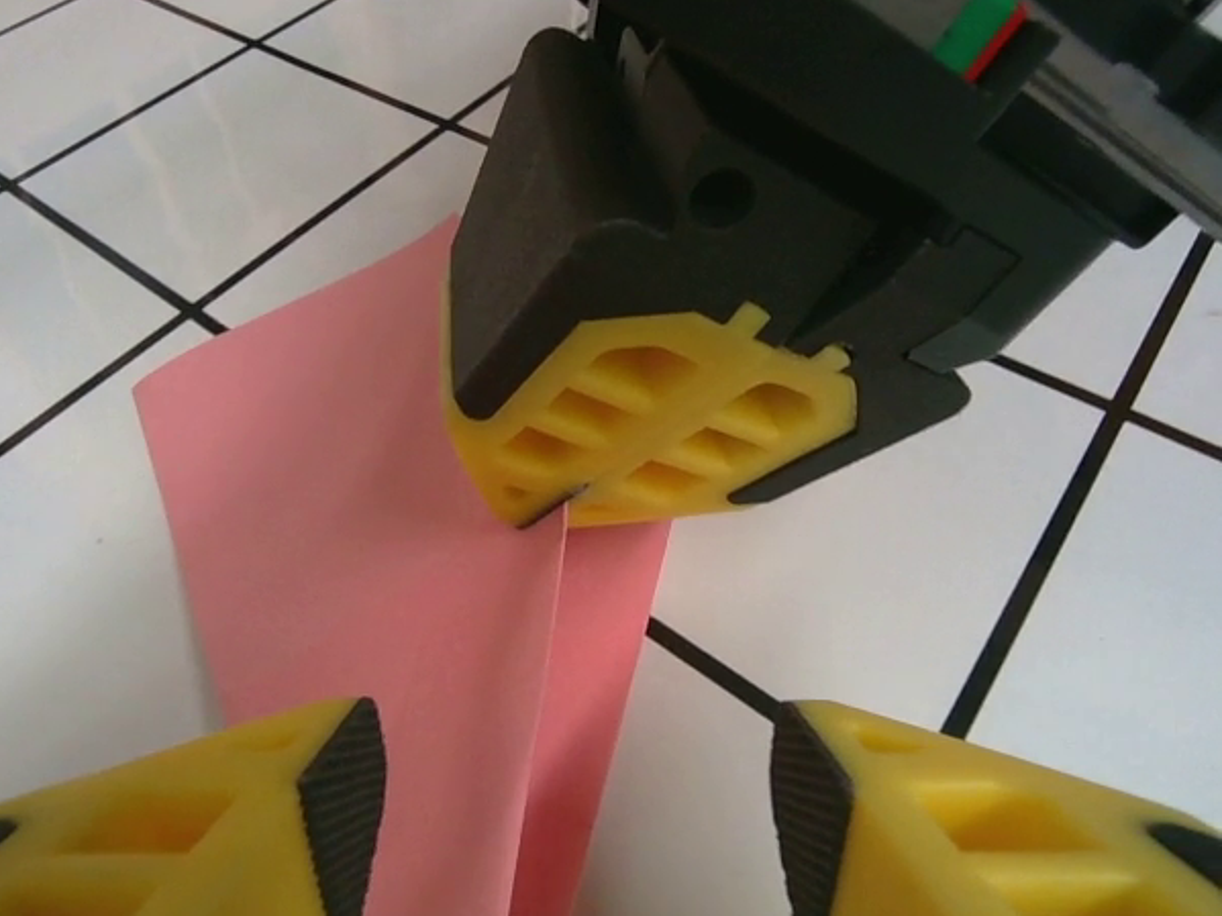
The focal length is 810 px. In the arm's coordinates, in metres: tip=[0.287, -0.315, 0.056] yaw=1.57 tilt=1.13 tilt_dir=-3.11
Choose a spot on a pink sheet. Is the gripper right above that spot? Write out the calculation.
Pink sheet: pixel (349, 566)
Where the gripper would land: (595, 833)
Offset right in the picture ≈ -0.049 m
Offset up in the picture ≈ 0.051 m
Picture right, in the arm's axes = (cos(yaw), sin(yaw)) = (cos(1.57), sin(1.57)) = (0.001, 1.000)
Picture up, in the arm's axes = (-sin(yaw), cos(yaw)) = (-1.000, 0.001)
Move = offset right * picture right + offset up * picture up = -0.049 * (0.001, 1.000) + 0.051 * (-1.000, 0.001) = (-0.051, -0.049) m
Goal = tip + move = (0.287, -0.315) + (-0.051, -0.049) = (0.236, -0.364) m
Distance to move = sqrt((-0.051)^2 + (-0.049)^2) = 0.071 m
Lined up (within 0.02 m)? 0.071 >= 0.02, so no
